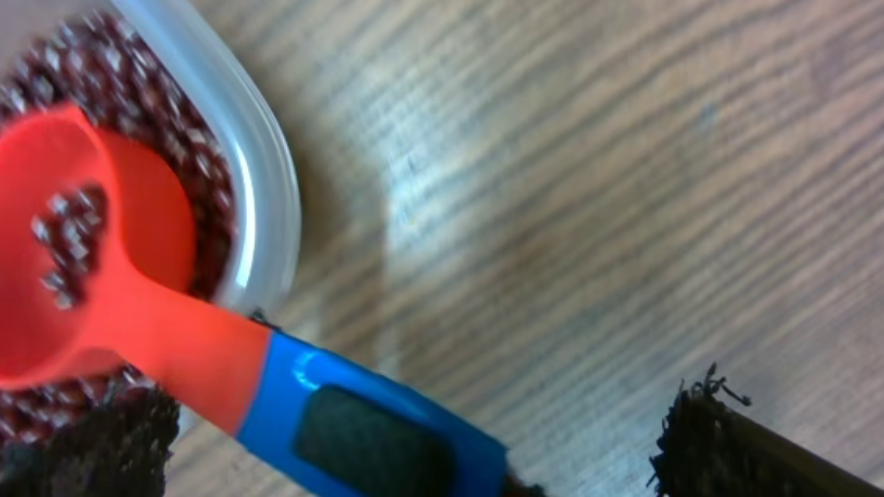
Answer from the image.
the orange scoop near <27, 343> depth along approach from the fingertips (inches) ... 1.4
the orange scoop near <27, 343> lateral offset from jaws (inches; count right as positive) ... -4.2
